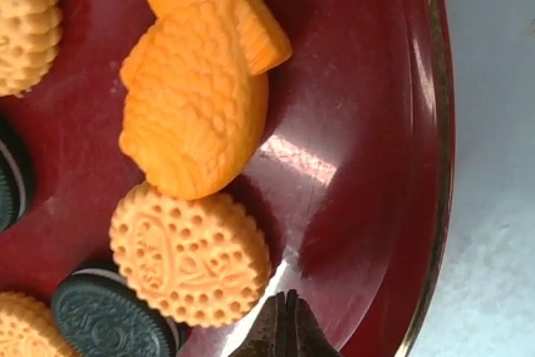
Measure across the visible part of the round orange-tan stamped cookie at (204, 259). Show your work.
Actual span: about 4.7 cm
Edges: (111, 245), (271, 270)
Span in pixels = sqrt((271 - 111)^2 + (270 - 245)^2) = 162 px
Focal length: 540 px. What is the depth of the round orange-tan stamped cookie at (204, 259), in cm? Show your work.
Depth = focal length * actual span / span in pixels = 540 * 4.7 / 162 = 15.7 cm
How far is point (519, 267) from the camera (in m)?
0.135
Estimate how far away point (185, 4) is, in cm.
10.8
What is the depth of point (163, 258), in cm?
15.1
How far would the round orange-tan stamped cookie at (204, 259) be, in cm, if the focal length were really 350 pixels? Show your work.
Depth = focal length * actual span / span in pixels = 350 * 4.7 / 162 = 10.2 cm
